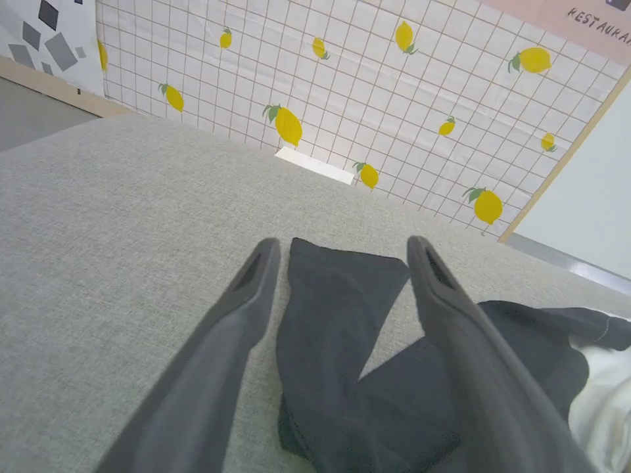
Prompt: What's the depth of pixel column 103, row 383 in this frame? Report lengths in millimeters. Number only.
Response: 162

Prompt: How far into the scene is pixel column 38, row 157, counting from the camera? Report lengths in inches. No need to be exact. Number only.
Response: 11

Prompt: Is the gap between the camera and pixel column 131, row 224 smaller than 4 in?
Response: nope

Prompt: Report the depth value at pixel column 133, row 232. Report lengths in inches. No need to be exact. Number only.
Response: 9

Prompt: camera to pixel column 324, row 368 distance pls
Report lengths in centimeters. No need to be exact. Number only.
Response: 19

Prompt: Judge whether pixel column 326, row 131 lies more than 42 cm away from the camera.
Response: yep

